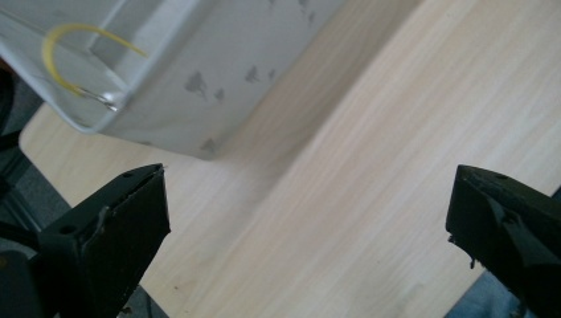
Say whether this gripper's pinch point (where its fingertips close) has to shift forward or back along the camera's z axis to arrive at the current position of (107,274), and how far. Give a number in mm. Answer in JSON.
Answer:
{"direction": "back", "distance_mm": 49}

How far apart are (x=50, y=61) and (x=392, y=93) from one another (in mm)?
360

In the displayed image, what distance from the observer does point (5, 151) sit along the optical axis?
3.897ft

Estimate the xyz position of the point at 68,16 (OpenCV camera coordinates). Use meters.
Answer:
(-0.287, -0.193, 0.385)

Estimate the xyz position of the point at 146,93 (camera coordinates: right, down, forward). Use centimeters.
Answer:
(-9.5, -4.6, 20.2)

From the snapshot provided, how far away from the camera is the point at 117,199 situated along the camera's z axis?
2.76 inches

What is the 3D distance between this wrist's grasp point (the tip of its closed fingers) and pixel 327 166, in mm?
241

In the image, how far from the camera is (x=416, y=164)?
1.080ft

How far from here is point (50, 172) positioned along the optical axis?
430 millimetres

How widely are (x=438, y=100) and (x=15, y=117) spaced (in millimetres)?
1636

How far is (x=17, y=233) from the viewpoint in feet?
3.618

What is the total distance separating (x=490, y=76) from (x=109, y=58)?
50.5 cm

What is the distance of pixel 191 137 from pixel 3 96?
4.849 ft

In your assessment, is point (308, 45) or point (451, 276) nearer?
point (451, 276)

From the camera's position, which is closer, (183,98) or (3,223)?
(183,98)

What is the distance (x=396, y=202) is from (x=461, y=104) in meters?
0.134

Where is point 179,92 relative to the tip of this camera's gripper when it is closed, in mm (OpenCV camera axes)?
(-92, -62, 119)

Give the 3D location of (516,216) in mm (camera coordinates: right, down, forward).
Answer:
(56, 13, 67)

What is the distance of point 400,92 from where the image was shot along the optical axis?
341mm

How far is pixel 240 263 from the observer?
0.359 m

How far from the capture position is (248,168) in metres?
0.369

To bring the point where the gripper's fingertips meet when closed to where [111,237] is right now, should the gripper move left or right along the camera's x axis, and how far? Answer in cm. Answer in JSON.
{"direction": "left", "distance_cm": 4.8}

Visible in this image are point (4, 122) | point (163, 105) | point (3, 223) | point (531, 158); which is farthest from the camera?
point (4, 122)

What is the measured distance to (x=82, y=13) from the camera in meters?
0.398

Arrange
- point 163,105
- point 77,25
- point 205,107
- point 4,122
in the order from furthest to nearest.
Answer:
1. point 4,122
2. point 77,25
3. point 205,107
4. point 163,105

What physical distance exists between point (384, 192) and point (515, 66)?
202 mm

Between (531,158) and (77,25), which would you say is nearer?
(531,158)
